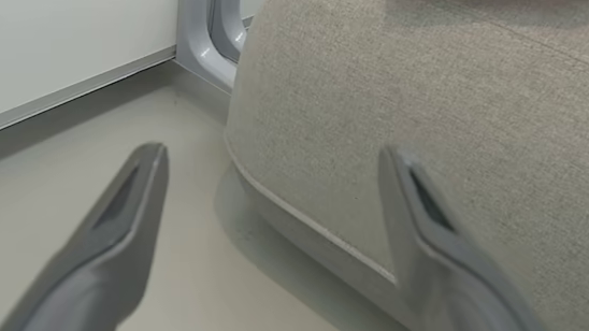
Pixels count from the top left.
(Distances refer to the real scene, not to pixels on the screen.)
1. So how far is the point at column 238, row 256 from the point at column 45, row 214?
21.1 centimetres
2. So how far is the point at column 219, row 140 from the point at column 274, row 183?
24.6 centimetres
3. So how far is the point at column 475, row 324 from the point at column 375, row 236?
35.0 centimetres
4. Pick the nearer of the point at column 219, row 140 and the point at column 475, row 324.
the point at column 475, row 324
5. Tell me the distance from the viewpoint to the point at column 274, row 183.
46.8 centimetres
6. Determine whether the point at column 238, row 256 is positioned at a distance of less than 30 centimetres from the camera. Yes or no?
no
